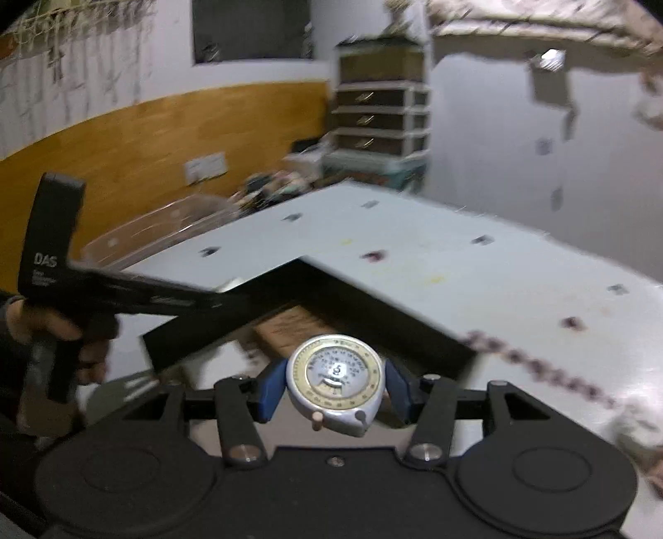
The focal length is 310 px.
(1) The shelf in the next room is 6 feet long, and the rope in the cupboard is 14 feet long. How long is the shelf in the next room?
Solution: The shelf in the next room is 6 feet long.
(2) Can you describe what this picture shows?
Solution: A black gripper holds a small round dial over a white table with an open black box on it, while a hand holds another black device at the left.
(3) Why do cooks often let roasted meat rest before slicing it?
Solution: Resting helps the meat keep more of its juices when it is cut.
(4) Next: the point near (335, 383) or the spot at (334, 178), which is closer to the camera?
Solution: the point near (335, 383)
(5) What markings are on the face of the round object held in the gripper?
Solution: It has a dial with a ring of small printed marks around a paler centre.
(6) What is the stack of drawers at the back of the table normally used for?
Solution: Storing small items
